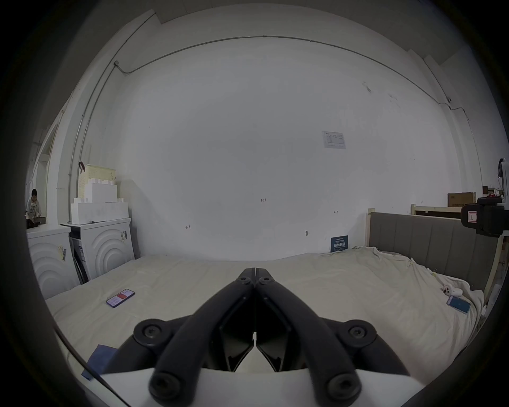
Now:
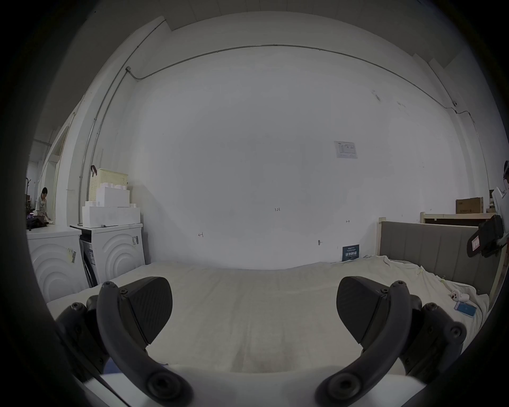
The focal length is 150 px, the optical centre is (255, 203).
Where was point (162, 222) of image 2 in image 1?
[150, 216]
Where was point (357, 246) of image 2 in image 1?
[346, 237]
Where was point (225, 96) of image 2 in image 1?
[212, 87]
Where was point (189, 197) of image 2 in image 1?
[176, 189]
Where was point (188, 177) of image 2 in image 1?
[174, 170]
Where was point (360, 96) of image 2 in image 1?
[350, 88]
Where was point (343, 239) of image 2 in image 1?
[332, 230]
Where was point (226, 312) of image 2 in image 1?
hidden
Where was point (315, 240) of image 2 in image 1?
[302, 231]
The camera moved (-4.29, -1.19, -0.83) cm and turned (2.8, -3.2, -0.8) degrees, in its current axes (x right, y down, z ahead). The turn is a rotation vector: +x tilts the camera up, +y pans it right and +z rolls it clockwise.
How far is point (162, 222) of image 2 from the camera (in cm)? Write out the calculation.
In image 1: (150, 216)
Lens distortion: too large to triangulate
Depth by eye ≈ 125.5 cm
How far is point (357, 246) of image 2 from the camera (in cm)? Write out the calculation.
In image 1: (346, 237)
Lens distortion: too large to triangulate
Depth by eye ≈ 110.5 cm
